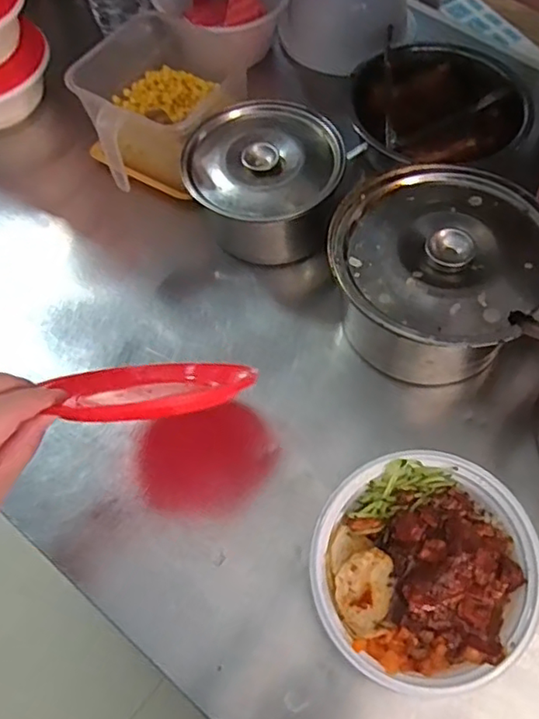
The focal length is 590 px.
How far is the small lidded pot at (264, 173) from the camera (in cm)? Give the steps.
Edge pixels: (181, 170), (346, 170)
Actual span ≈ 16.7 cm
Span in pixels = 346 - 181 = 165 px
Depth = focal length × actual span / span in pixels = 590 × 16.7 / 165 = 59.7 cm
